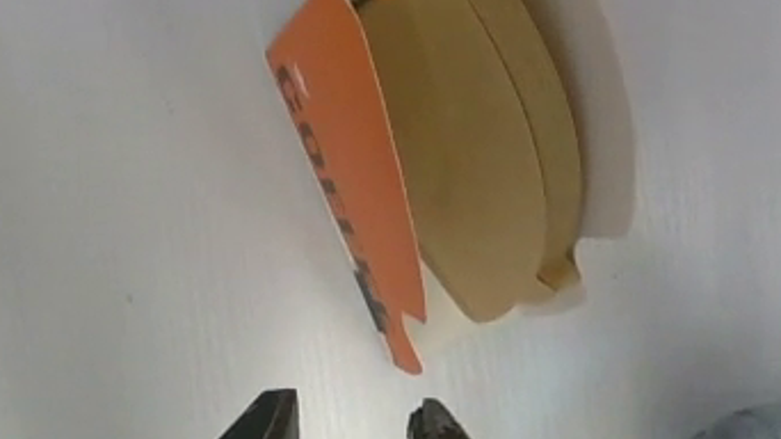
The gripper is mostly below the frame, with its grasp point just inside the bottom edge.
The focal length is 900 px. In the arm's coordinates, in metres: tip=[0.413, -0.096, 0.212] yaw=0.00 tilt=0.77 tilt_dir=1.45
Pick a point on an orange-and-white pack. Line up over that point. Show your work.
Orange-and-white pack: at (457, 136)
Spot straight below the gripper: (293, 304)
Error right in the image ≈ 0.042 m
Error up in the image ≈ 0.056 m
Image right, in the arm's axes = (cos(yaw), sin(yaw)) = (cos(0.00), sin(0.00)) = (1.000, 0.000)
Image up, in the arm's axes = (-sin(yaw), cos(yaw)) = (0.000, 1.000)
Move = error right × image right + error up × image up = 0.042 × (1.000, 0.000) + 0.056 × (0.000, 1.000) = (0.042, 0.056) m
Goal = tip + move = (0.413, -0.096) + (0.042, 0.056) = (0.455, -0.040) m
Distance to move = √(0.042² + 0.056²) = 0.070 m
Lined up before moving (within 0.02 m)? 0.070 ≥ 0.02, so no
